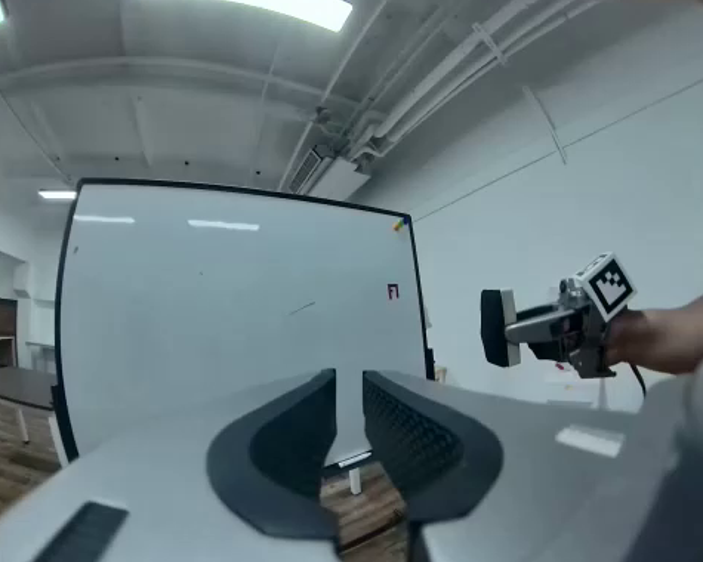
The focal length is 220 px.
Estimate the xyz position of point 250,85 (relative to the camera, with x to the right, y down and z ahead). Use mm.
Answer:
(-1053, -2056, 1717)

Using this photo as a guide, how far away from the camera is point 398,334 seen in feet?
2.69

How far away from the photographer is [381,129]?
1713 mm

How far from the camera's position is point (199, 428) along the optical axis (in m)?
0.46

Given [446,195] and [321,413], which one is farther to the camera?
[446,195]

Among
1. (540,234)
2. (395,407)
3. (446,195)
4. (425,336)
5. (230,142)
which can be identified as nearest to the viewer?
(395,407)

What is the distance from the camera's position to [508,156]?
132.9 cm

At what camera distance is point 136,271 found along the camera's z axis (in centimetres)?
44.5

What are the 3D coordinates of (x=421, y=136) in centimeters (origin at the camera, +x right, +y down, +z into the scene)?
(76.9, -154.8, 208.5)

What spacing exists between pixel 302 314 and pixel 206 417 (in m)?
0.39

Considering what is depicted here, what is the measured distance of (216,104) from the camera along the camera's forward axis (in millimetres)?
1828

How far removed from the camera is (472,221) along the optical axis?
164.0 centimetres

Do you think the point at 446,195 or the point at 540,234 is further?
the point at 446,195

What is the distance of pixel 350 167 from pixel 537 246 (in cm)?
198.4

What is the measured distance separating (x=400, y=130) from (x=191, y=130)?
2589 mm

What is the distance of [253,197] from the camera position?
632 mm

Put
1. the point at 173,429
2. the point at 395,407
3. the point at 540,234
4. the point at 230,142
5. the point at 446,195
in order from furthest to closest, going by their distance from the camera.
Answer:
the point at 230,142, the point at 446,195, the point at 540,234, the point at 173,429, the point at 395,407

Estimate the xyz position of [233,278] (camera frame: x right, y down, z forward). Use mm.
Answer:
(-327, -3, 574)

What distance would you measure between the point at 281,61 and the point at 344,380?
102.73 inches

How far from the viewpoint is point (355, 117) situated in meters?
2.03

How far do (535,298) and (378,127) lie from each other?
1.84 meters

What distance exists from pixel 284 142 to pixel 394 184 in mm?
1614

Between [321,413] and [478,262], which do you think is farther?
[478,262]
